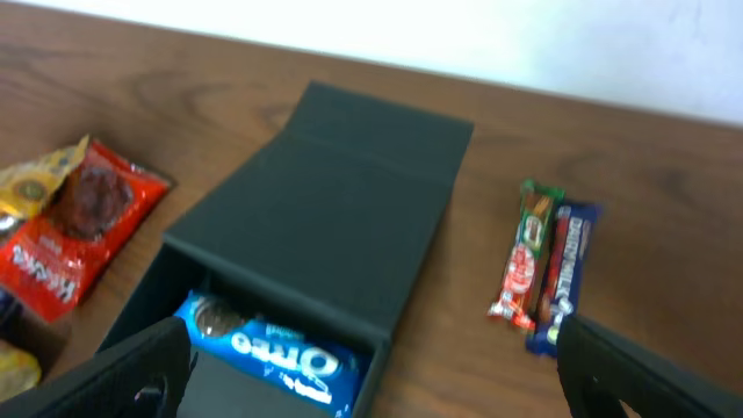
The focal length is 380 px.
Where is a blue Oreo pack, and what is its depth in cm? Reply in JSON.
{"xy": [308, 366], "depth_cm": 29.2}
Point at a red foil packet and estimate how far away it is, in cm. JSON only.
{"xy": [58, 253], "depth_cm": 36.6}
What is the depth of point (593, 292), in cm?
32.7
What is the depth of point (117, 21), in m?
0.54
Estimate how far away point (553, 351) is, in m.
0.29
